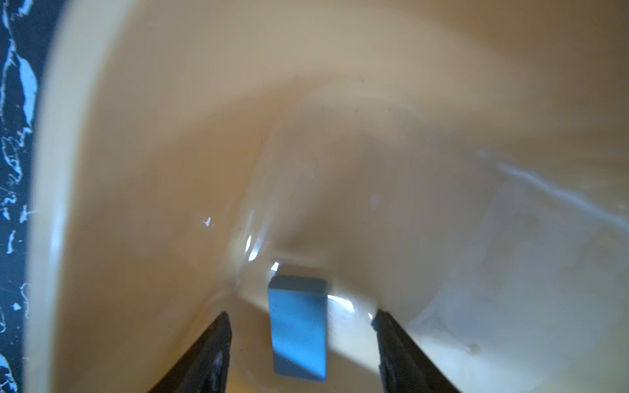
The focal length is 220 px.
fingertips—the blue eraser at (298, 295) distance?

I'd put it at 0.6 in.

